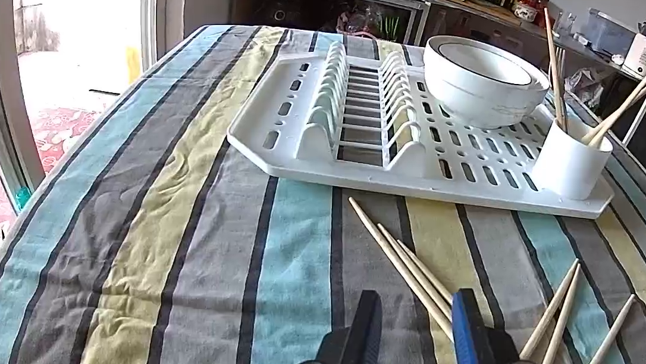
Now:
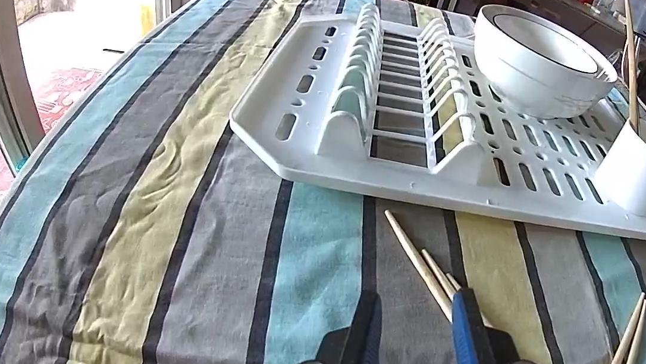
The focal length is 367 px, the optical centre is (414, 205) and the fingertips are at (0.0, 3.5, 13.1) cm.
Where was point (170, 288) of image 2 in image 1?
[184, 252]
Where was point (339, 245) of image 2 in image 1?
[314, 222]
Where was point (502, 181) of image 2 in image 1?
[446, 175]
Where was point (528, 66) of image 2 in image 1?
[468, 84]
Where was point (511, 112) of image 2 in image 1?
[458, 125]
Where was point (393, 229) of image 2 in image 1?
[355, 210]
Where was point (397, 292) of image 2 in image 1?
[358, 252]
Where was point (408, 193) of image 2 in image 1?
[367, 183]
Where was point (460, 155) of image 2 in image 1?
[407, 153]
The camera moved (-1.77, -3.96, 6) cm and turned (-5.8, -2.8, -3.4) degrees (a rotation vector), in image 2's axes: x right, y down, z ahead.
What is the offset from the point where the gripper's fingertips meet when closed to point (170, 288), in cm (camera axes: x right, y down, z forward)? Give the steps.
Same point in image 1: (184, 252)
Lens distortion: too large to triangulate
Depth: about 14.9 cm
Right of the camera: about -12.1 cm
Down from the camera: about 4.1 cm
From the fingertips = (right, down, depth) - fingertips = (-12.1, 4.1, 14.9) - (0.0, 3.5, 13.1) = (-12.1, 0.6, 1.8) cm
Would the fingertips close on that exact spot? no
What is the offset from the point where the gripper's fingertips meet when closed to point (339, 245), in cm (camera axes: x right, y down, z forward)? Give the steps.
Same point in image 1: (314, 222)
Lens distortion: small
Corrected for the turn = (314, 222) rotated by (5.8, 2.8, 3.4) degrees = (333, 179)
Parallax in y = 179 - 245 = -66 px
Pixels from centre = 179 - 205 = -26 px
Depth = (focal length * move down - pixels from centre * move ahead) / parallax = (367 * (-3.96) - (-26) * 6) / (-66) = (-1453.32 - (-156)) / (-66) = -1297.32 / (-66) = 19.7 cm
Right of the camera = (x - centre x) * depth / focal length = (339 - 414) * 19.7 / 367 = -4.0 cm
Down from the camera = (y - centre y) * depth / focal length = (245 - 205) * 19.7 / 367 = 2.1 cm
From the fingertips = (right, down, depth) - fingertips = (-4.0, 2.1, 19.7) - (0.0, 3.5, 13.1) = (-4.0, -1.4, 6.6) cm
Would the fingertips close on that exact spot? no
